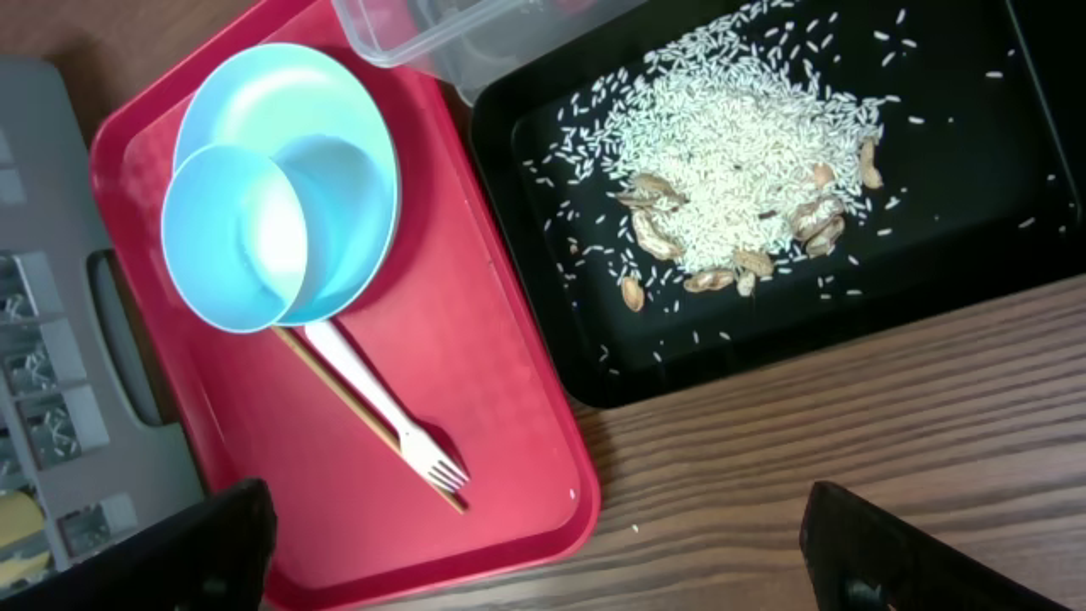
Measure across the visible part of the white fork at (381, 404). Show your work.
True span ~ 15.1 cm
Opposite edges: (311, 325), (455, 489)
Apparent span = sqrt((455 - 311)**2 + (489 - 325)**2) = 218 px
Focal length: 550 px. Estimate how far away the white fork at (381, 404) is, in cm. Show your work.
Distance = focal length * true span / apparent span = 550 * 15.1 / 218 = 38.1 cm
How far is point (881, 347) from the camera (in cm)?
28.6
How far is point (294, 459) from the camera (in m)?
0.414
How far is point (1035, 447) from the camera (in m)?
0.270
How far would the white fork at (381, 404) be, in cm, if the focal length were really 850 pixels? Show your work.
Distance = focal length * true span / apparent span = 850 * 15.1 / 218 = 58.9 cm
